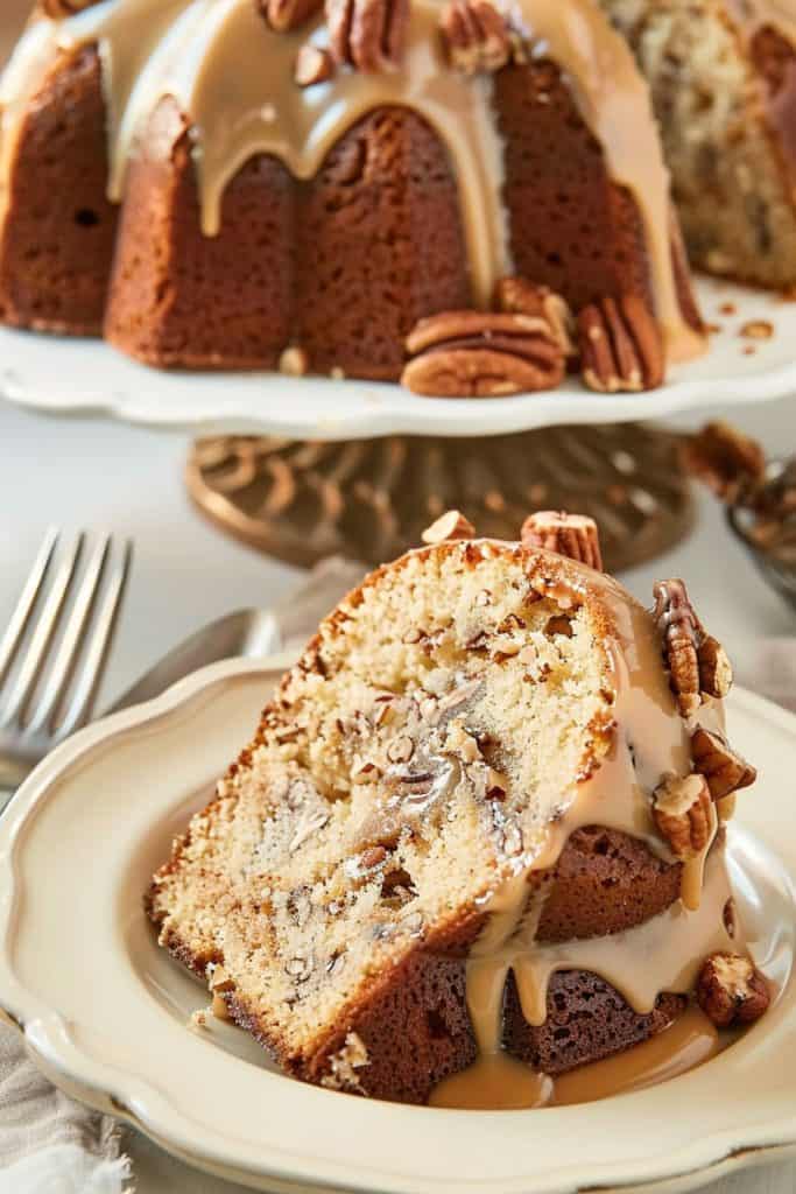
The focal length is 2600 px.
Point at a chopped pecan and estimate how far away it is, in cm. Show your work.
Pixel: (481, 355)
Edges: (413, 356), (562, 353)
Apparent span = √((562 - 413)² + (356 - 353)²) = 149 px
Physical span ≈ 3.1 cm
Distance from the camera = focal length · physical span / apparent span = 2600 · 3.1 / 149 = 54.1 cm
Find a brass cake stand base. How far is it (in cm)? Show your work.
Pixel: (438, 480)
Edges: (191, 494), (685, 484)
Apparent span = √((685 - 191)² + (494 - 484)²) = 494 px
Physical span ≈ 11.8 cm
Distance from the camera = focal length · physical span / apparent span = 2600 · 11.8 / 494 = 62.1 cm
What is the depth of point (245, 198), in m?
0.54
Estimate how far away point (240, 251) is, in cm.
54.9
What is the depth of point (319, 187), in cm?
54.4
